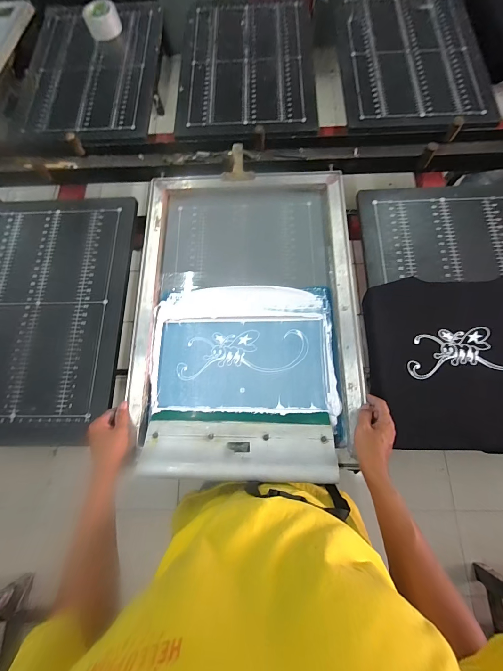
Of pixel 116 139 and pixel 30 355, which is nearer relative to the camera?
pixel 30 355

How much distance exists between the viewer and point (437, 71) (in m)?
0.780

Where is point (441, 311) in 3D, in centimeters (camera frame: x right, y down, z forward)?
(39.8, -5.0, 59.2)

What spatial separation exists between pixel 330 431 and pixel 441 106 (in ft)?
2.891

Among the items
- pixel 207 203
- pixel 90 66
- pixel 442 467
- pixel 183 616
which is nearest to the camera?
pixel 183 616

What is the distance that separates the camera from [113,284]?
0.656 meters

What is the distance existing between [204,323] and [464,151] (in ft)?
2.424

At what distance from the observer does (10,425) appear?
568mm

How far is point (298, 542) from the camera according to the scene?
0.307 meters

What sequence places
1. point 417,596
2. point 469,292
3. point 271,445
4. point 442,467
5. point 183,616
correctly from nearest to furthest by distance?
point 183,616, point 417,596, point 271,445, point 469,292, point 442,467

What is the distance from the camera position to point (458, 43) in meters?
0.790

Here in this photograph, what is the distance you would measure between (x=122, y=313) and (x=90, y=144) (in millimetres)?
471

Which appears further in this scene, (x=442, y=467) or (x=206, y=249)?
(x=442, y=467)

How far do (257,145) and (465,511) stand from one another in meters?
1.510

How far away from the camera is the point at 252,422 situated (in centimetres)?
53.9

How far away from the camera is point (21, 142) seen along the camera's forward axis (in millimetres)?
756

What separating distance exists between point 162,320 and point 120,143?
20.42 inches

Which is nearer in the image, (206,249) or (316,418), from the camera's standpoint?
(316,418)

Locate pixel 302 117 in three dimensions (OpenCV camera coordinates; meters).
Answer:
(0.137, -0.589, 0.762)

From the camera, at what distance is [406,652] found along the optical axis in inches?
7.63

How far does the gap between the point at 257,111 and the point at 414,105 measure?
41.3 centimetres

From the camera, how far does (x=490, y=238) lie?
64.1cm

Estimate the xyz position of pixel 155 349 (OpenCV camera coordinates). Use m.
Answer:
(-0.206, 0.031, 0.605)
